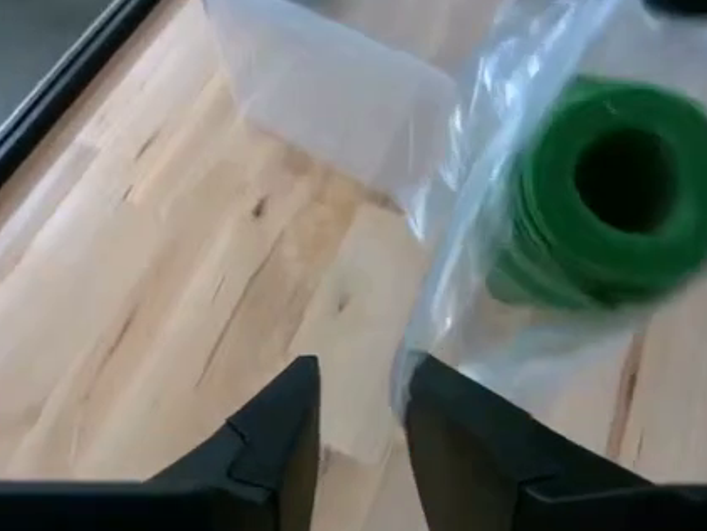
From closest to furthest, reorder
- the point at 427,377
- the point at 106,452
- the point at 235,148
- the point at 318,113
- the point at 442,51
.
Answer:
the point at 427,377, the point at 106,452, the point at 318,113, the point at 235,148, the point at 442,51

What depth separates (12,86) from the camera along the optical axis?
62.72 inches

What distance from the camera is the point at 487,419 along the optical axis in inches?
2.97

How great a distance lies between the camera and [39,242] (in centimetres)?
40.4

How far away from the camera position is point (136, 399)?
0.351m

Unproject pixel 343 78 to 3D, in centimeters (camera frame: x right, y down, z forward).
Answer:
(-0.7, -11.4, 33.6)

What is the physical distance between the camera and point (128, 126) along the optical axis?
1.510 feet

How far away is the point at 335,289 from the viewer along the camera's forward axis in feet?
1.295

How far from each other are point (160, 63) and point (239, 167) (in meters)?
0.147

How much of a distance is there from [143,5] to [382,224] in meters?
0.332

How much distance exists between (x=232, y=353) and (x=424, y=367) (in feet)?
0.958

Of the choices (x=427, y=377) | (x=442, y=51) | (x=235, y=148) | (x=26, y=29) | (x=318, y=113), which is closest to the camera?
(x=427, y=377)

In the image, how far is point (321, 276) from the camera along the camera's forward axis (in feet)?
1.311

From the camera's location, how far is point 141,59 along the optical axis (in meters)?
0.499

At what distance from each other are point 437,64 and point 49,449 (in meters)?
0.441

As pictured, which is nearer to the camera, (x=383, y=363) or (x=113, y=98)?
(x=383, y=363)

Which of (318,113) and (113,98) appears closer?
(318,113)

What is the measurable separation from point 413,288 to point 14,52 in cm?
182.2

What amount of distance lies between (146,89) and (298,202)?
0.186 m

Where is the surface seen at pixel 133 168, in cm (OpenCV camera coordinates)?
(-18.1, -8.0, 43.9)

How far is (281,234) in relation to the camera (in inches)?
16.35

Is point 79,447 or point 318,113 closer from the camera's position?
point 79,447

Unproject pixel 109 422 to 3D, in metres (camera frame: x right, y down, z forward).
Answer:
(-0.160, 0.103, 0.343)
